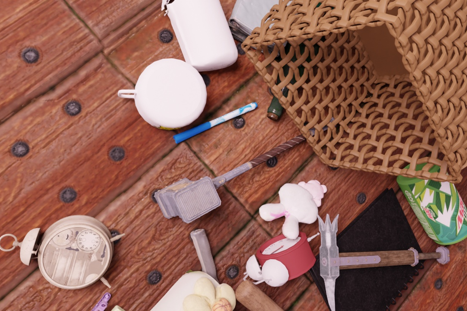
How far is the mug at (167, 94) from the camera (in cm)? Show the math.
Opposite edges: (143, 119), (198, 72)
Physical size parallel to the image plane ≈ 10.0 cm
Apparent size = √((198 − 143)² + (119 − 72)²) = 72 px
Focal length ≈ 400 px
Distance from the camera = focal length × physical size ÷ apparent size = 400 × 10.0 ÷ 72 = 55.6 cm
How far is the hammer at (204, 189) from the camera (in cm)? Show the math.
Opposite edges: (159, 207), (305, 139)
Physical size parallel to the image plane ≈ 24.4 cm
Apparent size = √((305 − 159)² + (207 − 139)²) = 161 px
Distance from the camera = focal length × physical size ÷ apparent size = 400 × 24.4 ÷ 161 = 60.6 cm
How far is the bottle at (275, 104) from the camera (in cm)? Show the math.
Opposite edges: (315, 45), (272, 120)
Physical size parallel to the image plane ≈ 13.8 cm
Apparent size = √((315 − 272)² + (120 − 45)²) = 86 px
Distance from the camera = focal length × physical size ÷ apparent size = 400 × 13.8 ÷ 86 = 64.2 cm
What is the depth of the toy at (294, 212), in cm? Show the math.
Opposite edges: (281, 231), (327, 188)
Physical size parallel to the image plane ≈ 9.9 cm
Apparent size = √((327 − 281)² + (231 − 188)²) = 63 px
Distance from the camera = focal length × physical size ÷ apparent size = 400 × 9.9 ÷ 63 = 62.9 cm
